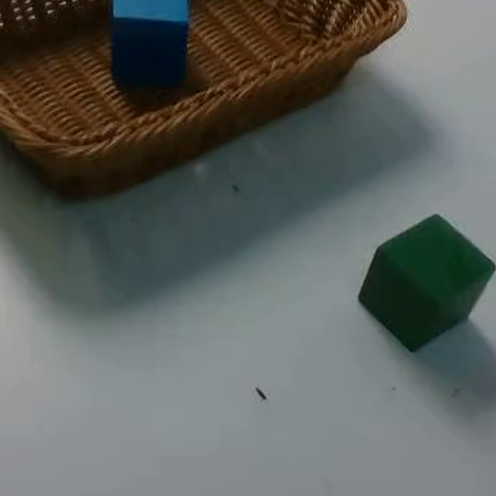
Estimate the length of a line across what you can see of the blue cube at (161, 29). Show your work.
True size ≈ 5.0 cm
Edges: (111, 29), (189, 29)
Size in the image = 189 − 111 = 78 px
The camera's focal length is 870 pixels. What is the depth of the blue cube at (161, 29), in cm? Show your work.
Depth = focal length × true size / size in the image = 870 × 5.0 / 78 = 55.8 cm
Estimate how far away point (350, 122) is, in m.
0.631
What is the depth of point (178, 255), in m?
0.542
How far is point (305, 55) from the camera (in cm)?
56.3
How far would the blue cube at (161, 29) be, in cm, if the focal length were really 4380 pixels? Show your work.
Depth = focal length × true size / size in the image = 4380 × 5.0 / 78 = 280.8 cm
